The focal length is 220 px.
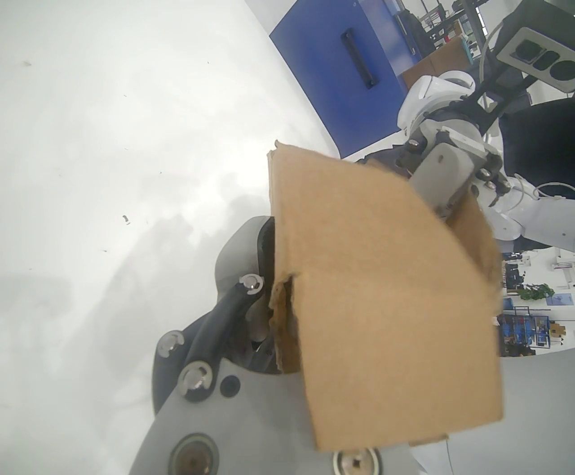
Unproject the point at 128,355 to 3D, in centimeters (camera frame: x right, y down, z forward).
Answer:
(-17.1, 13.3, 23.3)

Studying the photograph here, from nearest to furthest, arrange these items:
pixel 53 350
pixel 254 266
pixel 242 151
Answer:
pixel 254 266 → pixel 53 350 → pixel 242 151

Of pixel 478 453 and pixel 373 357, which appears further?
pixel 478 453

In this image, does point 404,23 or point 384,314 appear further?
point 404,23

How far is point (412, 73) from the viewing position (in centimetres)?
60.4

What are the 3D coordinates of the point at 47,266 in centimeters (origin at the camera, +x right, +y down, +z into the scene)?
(-23.5, 3.0, 20.2)

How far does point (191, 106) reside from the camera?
13.18 inches

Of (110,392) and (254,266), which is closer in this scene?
(254,266)

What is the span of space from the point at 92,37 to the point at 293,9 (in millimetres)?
472

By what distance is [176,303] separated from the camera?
0.274m

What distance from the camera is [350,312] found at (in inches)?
2.73

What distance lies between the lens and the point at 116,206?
0.250 metres

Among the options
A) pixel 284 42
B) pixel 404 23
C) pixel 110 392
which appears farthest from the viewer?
pixel 404 23

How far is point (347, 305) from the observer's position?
7.1cm

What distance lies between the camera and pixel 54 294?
0.662 ft

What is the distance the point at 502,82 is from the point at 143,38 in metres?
0.459

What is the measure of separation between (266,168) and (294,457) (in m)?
0.408

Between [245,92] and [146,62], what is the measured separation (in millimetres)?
174

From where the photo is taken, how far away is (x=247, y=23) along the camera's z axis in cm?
44.9

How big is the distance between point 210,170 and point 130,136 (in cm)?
11.2

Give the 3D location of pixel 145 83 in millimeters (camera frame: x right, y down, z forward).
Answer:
(-193, -220, 294)

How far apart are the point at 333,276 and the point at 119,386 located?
28.6cm

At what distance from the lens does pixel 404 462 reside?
0.166 feet
